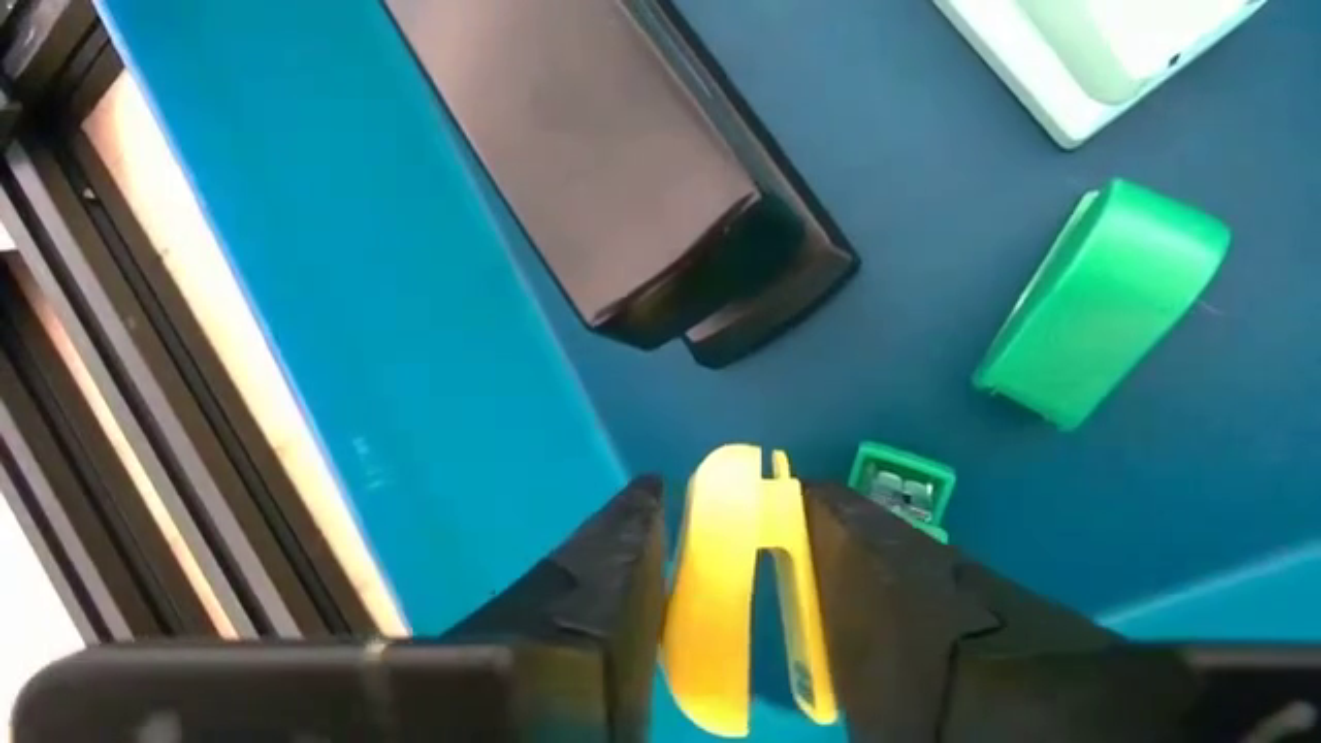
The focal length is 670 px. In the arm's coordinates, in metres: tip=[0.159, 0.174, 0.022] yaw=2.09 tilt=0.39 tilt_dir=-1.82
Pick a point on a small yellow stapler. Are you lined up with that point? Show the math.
Small yellow stapler: pixel (727, 578)
Spot straight below the gripper: (727, 496)
Error right in the picture ≈ 0.004 m
Error up in the picture ≈ -0.007 m
Picture right, in the arm's axes = (cos(yaw), sin(yaw)) = (cos(2.09), sin(2.09)) = (-0.496, 0.868)
Picture up, in the arm's axes = (-sin(yaw), cos(yaw)) = (-0.868, -0.496)
Move = error right × picture right + error up × picture up = 0.004 × (-0.496, 0.868) + (-0.007) × (-0.868, -0.496) = (0.004, 0.007) m
Goal = tip + move = (0.159, 0.174) + (0.004, 0.007) = (0.163, 0.181) m
Distance to move = √(0.004² + 0.007²) = 0.008 m
Lined up (within 0.02 m)? 0.008 < 0.02, so yes
